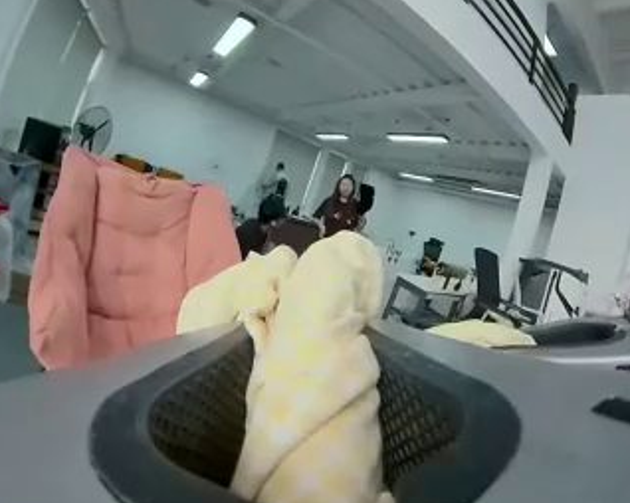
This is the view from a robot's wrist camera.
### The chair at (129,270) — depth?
0.95 meters

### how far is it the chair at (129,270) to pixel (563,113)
5.61 meters

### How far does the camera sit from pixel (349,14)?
2.14 meters

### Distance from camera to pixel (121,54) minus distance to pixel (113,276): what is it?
3.18 meters

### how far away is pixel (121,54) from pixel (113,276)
5.62 meters

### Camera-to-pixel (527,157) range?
3.89 meters

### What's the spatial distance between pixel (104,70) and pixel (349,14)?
4.76 meters

